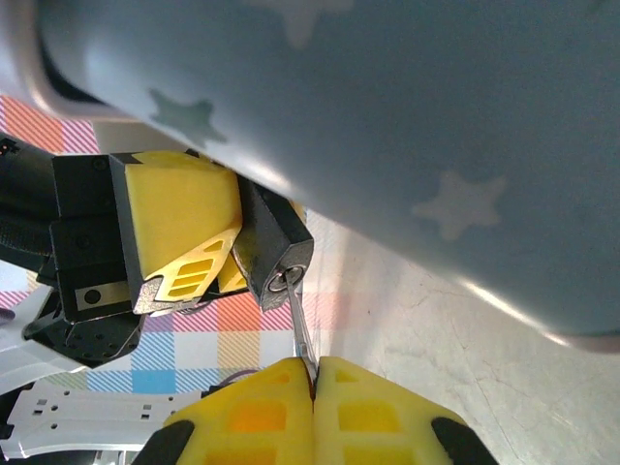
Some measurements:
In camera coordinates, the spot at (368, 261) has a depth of 30.9 cm.
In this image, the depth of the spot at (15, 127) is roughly 63.9 cm.
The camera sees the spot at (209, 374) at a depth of 80.9 cm.
